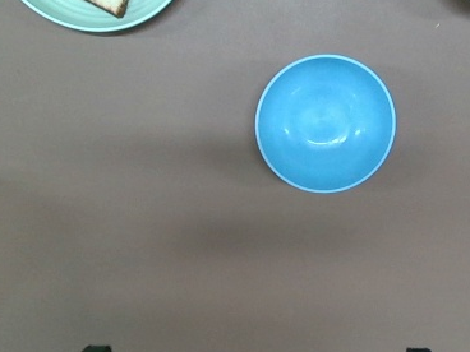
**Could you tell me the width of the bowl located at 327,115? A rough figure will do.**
Roughly 134 millimetres.

